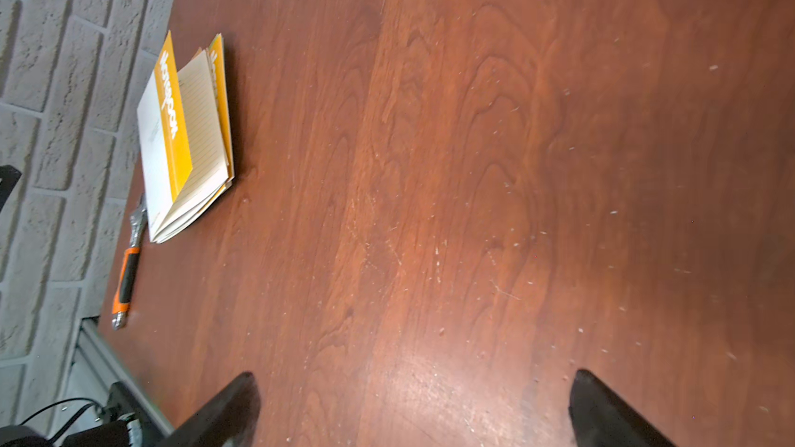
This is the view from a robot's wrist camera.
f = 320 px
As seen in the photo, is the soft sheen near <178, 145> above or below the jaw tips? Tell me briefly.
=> The soft sheen near <178, 145> appears above the jaw tips in the photo.
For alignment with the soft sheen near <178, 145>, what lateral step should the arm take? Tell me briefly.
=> Roughly 279 millimetres left for the soft sheen near <178, 145>.
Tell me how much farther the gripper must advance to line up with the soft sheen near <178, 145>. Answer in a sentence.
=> The soft sheen near <178, 145> is 292 millimetres ahead.
